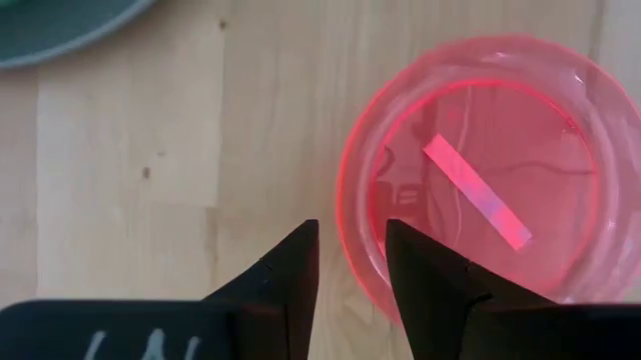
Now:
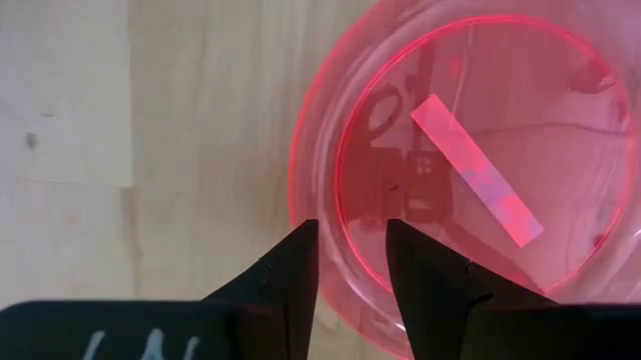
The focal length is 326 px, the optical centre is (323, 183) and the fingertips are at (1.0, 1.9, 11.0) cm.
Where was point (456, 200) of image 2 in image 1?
[461, 213]
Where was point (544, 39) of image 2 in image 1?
[522, 98]
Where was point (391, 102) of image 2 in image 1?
[406, 142]
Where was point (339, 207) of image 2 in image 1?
[372, 219]
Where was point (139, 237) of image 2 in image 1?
[218, 246]
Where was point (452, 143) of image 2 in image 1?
[455, 169]
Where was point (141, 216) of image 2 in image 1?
[221, 230]
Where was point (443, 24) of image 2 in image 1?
[448, 84]
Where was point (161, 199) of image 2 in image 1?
[236, 216]
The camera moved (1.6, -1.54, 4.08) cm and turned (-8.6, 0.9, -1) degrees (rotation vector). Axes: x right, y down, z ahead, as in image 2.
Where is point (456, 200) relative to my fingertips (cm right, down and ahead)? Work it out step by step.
In image 1: (461, 213)
Lens distortion: small
Without the rotation = (461, 213) rotated by (8.6, -0.9, 1) degrees = (454, 166)
Parallax in y = 166 - 200 = -34 px
Pixels from centre = 166 - 183 = -17 px
Depth = (focal length * move down - pixels from centre * move ahead) / parallax = (326 * (-1.54) - (-17) * 4.08) / (-34) = (-502.04 - (-69.36)) / (-34) = -432.68 / (-34) = 12.7 cm
Right of the camera = (x - centre x) * depth / focal length = (456 - 323) * 12.7 / 326 = 5.2 cm
Down from the camera = (y - centre y) * depth / focal length = (200 - 183) * 12.7 / 326 = 0.7 cm
Offset = (right, down, depth) - fingertips = (5.2, 0.7, 12.7) - (1.0, 1.9, 11.0) = (4.2, -1.2, 1.7) cm
Between the fingers? no
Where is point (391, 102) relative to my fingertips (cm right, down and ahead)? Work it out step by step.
In image 1: (406, 142)
Lens distortion: small, but the point shifts too little to triangulate reliably
Depth: about 12.2 cm
Right of the camera = (x - centre x) * depth / focal length = (391 - 323) * 12.2 / 326 = 2.5 cm
Down from the camera = (y - centre y) * depth / focal length = (102 - 183) * 12.2 / 326 = -3.0 cm
Offset = (right, down, depth) - fingertips = (2.5, -3.0, 12.2) - (1.0, 1.9, 11.0) = (1.5, -4.9, 1.2) cm
Between the fingers? no
